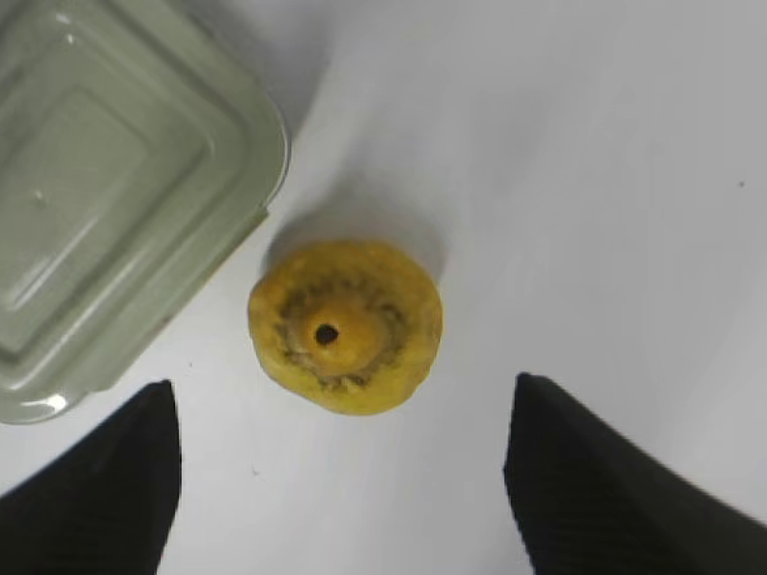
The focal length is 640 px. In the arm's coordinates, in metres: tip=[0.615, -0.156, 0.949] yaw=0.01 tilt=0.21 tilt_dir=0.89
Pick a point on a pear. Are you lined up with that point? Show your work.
Pear: pixel (345, 327)
Spot straight below the gripper: (303, 296)
Gap right in the image ≈ 0.011 m
Gap up in the image ≈ -0.004 m
Image right, in the arm's axes = (cos(yaw), sin(yaw)) = (cos(0.01), sin(0.01)) = (1.000, 0.010)
Image up, in the arm's axes = (-sin(yaw), cos(yaw)) = (-0.010, 1.000)
Move = gap right * image right + gap up * image up = 0.011 * (1.000, 0.010) + (-0.004) * (-0.010, 1.000) = (0.011, -0.004) m
Goal = tip + move = (0.615, -0.156) + (0.011, -0.004) = (0.626, -0.160) m
Length of the move = sqrt(0.011^2 + (-0.004)^2) = 0.012 m
Lined up (within 0.02 m)? 0.012 < 0.02, so yes
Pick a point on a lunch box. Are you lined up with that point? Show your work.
Lunch box: pixel (76, 197)
Spot straight below the gripper: (303, 296)
Gap right in the image ≈ -0.069 m
Gap up in the image ≈ 0.032 m
Image right, in the arm's axes = (cos(yaw), sin(yaw)) = (cos(0.01), sin(0.01)) = (1.000, 0.010)
Image up, in the arm's axes = (-sin(yaw), cos(yaw)) = (-0.010, 1.000)
Move = gap right * image right + gap up * image up = -0.069 * (1.000, 0.010) + 0.032 * (-0.010, 1.000) = (-0.069, 0.031) m
Goal = tip + move = (0.615, -0.156) + (-0.069, 0.031) = (0.546, -0.125) m
Length of the move = sqrt((-0.069)^2 + 0.031^2) = 0.076 m
Lined up (within 0.02 m)? 0.076 >= 0.02, so no
